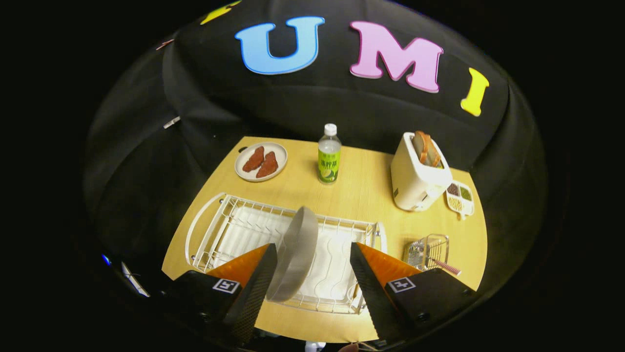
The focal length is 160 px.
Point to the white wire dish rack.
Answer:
(229, 229)

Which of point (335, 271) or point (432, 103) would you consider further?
point (432, 103)

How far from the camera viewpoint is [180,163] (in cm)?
58.9

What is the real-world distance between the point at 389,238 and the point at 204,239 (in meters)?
0.465

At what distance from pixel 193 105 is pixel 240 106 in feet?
0.947

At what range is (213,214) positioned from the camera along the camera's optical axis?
1.357 ft

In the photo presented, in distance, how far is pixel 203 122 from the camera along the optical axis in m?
0.616

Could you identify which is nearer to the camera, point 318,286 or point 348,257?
point 318,286

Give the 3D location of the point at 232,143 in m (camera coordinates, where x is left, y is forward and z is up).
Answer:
(0.456, 0.761, 0.245)

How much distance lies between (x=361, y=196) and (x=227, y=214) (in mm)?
399

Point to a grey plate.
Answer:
[295, 253]

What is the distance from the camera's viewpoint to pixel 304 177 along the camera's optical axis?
20.43 inches

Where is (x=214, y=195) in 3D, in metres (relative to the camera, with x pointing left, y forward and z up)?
(0.356, 0.473, -0.053)

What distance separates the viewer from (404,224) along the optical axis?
385mm

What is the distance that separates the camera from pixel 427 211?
15.93 inches

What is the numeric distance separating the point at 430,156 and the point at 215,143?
981 millimetres

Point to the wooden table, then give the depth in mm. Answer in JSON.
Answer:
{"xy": [366, 190], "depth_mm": 472}

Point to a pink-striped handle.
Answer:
[453, 269]

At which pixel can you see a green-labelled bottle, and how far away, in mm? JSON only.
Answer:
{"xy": [329, 153], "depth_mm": 387}

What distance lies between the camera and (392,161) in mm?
513

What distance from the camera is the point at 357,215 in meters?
0.417

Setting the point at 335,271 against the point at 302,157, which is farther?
the point at 302,157

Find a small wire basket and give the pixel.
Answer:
(429, 251)
